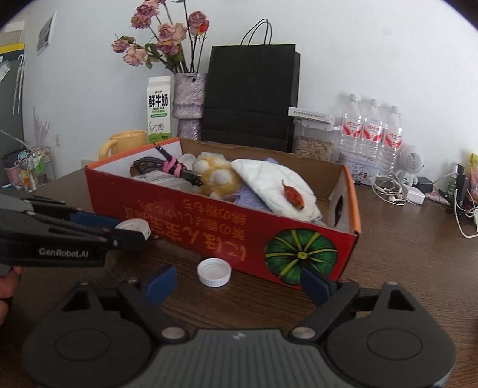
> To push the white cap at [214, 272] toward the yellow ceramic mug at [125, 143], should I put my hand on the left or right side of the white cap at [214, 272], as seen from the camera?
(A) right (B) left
A
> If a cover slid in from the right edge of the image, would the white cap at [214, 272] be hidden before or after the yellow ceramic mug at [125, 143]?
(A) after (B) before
B
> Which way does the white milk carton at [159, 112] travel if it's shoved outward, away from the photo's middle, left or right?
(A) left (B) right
A
